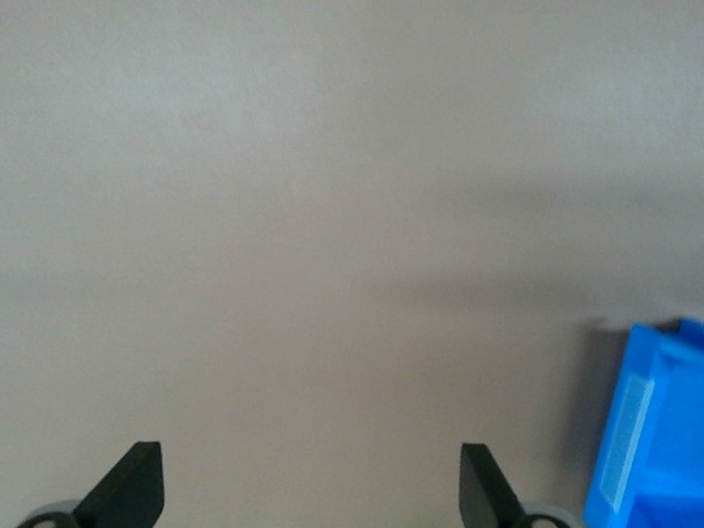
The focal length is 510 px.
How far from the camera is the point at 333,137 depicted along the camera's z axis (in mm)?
508

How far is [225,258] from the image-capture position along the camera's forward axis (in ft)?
1.765

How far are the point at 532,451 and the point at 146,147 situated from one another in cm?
53.4

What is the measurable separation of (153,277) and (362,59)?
1.023ft

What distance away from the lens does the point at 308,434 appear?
0.576 m

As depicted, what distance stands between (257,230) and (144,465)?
0.408m

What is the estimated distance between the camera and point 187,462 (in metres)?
0.588

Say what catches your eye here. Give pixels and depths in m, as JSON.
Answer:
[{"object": "blue bin", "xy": [673, 451], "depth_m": 0.574}]

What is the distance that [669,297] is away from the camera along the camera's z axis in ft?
1.733

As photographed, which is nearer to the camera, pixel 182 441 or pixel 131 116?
pixel 131 116

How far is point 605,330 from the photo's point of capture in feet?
1.763

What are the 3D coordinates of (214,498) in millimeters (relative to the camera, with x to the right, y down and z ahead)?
(-167, 285, 598)

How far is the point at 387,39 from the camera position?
19.20 inches

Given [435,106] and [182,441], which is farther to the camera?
[182,441]

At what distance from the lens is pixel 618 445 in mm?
536

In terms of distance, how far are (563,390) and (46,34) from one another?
2.123ft

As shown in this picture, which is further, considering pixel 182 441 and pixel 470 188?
pixel 182 441

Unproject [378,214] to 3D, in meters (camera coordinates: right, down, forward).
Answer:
(0.026, -0.050, 0.523)
